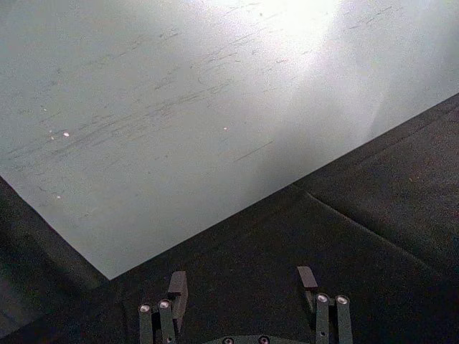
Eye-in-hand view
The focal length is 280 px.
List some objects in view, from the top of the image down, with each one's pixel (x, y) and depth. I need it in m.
black cloth: [402, 185], 0.354 m
black cloth: [40, 272], 0.542 m
black cloth: [242, 275], 0.324 m

